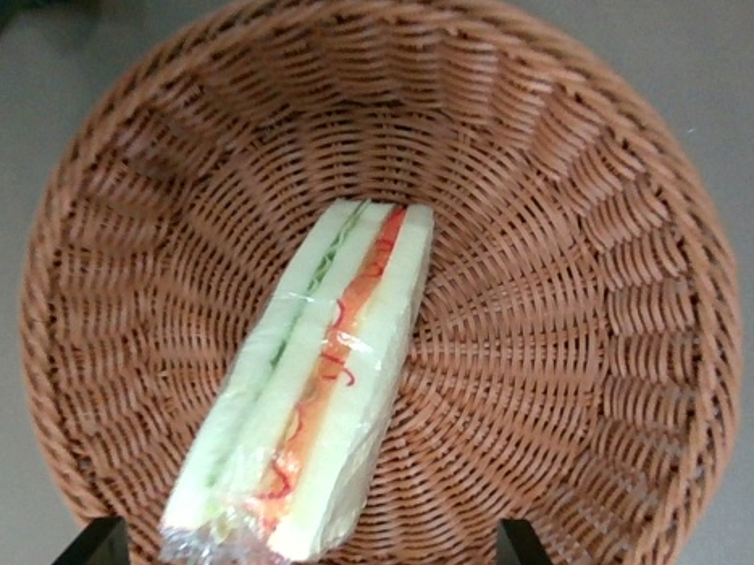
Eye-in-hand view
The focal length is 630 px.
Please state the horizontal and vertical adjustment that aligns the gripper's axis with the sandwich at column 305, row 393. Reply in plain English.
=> Shift 0.3 inches left and 0.8 inches up.
